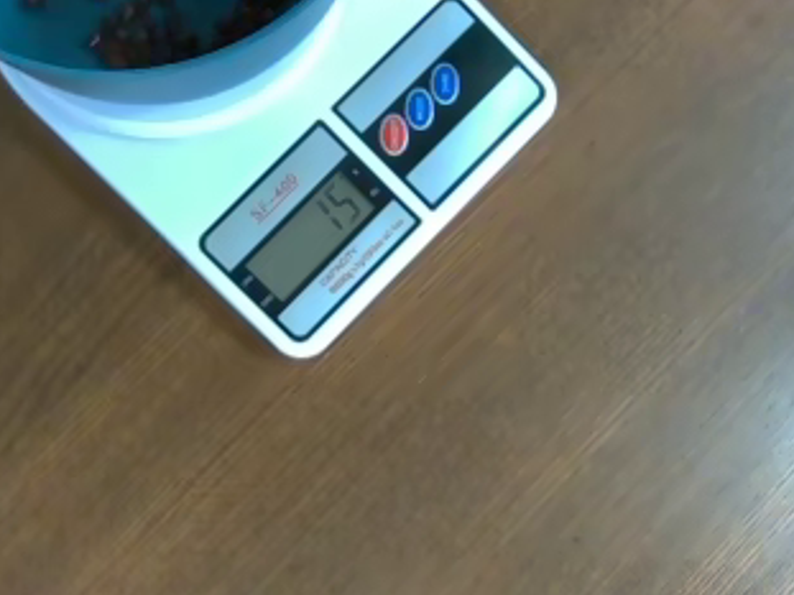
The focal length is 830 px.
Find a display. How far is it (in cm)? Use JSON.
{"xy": [335, 210], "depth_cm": 31.8}
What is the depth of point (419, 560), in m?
0.323
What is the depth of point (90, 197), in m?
0.335
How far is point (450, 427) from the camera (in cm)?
32.9
